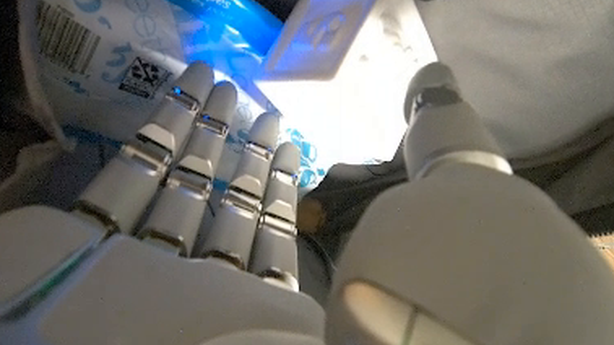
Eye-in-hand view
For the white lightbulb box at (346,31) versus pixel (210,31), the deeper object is pixel (210,31).
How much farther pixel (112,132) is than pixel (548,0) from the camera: 7.8 cm.
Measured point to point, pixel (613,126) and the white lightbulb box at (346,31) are 12.6 cm apart.
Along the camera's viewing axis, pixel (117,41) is 16.4 cm out.
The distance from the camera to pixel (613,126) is 17.4 cm.
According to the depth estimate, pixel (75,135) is 20.0 cm from the camera.
